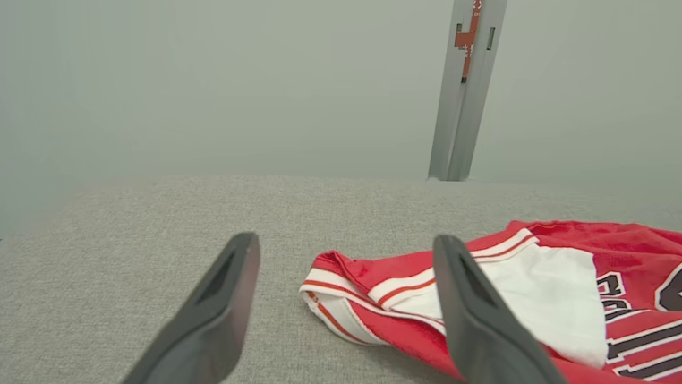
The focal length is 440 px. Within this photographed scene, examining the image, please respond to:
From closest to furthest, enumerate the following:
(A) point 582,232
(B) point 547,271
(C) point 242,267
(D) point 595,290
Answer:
(C) point 242,267
(D) point 595,290
(B) point 547,271
(A) point 582,232

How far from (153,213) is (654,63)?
0.800 m

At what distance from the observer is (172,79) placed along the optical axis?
2.368ft

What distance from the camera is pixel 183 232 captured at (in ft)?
1.181

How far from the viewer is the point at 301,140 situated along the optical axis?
772 millimetres

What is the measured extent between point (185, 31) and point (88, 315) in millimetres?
541

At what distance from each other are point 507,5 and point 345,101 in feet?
0.941

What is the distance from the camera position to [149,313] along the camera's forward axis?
0.271m

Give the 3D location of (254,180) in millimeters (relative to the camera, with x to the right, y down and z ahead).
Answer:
(-91, -12, 465)

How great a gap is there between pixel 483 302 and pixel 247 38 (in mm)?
693

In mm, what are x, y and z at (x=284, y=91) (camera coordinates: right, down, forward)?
(-94, -166, 737)

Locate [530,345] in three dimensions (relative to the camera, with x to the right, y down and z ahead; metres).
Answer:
(0.032, 0.026, 0.072)

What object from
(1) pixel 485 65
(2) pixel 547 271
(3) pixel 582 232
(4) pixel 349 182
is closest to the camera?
(2) pixel 547 271

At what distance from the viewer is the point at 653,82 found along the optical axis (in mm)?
744

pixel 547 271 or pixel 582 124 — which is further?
pixel 582 124

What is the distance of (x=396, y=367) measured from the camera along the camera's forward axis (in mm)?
241

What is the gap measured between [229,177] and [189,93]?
0.325m

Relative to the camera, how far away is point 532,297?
0.263m

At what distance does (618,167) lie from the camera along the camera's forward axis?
81.0cm

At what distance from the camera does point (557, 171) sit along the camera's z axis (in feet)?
2.664

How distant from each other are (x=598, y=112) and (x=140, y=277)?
0.771 meters

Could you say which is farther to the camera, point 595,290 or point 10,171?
point 10,171

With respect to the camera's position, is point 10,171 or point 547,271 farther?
point 10,171
